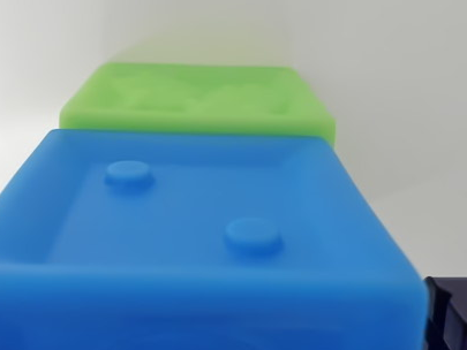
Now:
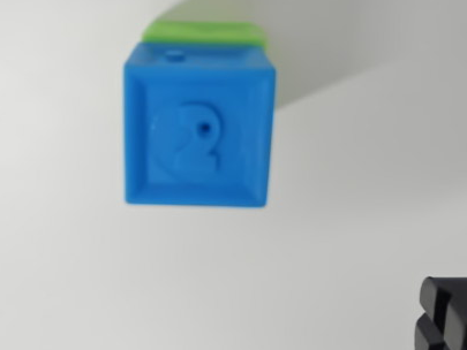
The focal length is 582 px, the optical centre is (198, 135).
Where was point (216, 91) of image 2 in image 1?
[234, 343]
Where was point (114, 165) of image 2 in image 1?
hidden
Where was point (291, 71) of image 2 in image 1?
[358, 151]
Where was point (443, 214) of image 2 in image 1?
out of view
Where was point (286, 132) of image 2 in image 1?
hidden
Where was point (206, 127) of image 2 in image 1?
out of view
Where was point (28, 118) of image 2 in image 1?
out of view
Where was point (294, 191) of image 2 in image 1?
hidden
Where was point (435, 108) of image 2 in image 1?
out of view
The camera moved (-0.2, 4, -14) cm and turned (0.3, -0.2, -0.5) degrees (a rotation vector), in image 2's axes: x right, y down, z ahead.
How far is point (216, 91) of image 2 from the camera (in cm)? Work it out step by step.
Match in image 1: (234, 343)
Lens distortion: small
With the camera's turn undone = (234, 343) rotated by (-0.3, 0.2, 0.5) degrees = (234, 347)
Shift in y = 347 - 91 = 256 px
Pixels from centre = 347 - 135 = 212 px
Depth = (focal length * move down - pixels from centre * move ahead) / shift = (582 * 4 - 212 * (-14)) / 256 = (2328 - (-2968)) / 256 = 5296 / 256 = 20.7 cm
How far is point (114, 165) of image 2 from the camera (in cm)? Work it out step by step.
Match in image 1: hidden, so can't triangulate
Depth by eye: about 32.8 cm
